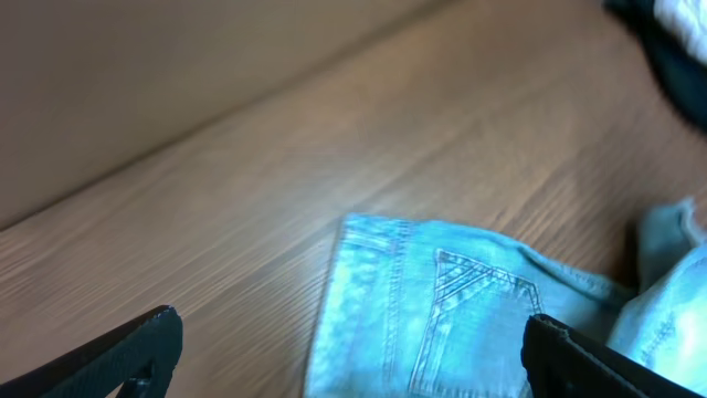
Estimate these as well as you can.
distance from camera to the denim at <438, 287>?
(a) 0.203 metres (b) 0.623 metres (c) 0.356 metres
c
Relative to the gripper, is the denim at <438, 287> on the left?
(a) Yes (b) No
b
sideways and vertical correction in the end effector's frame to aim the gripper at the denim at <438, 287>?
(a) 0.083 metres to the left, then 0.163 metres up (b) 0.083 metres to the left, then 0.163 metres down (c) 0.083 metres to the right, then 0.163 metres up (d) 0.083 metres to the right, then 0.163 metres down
d
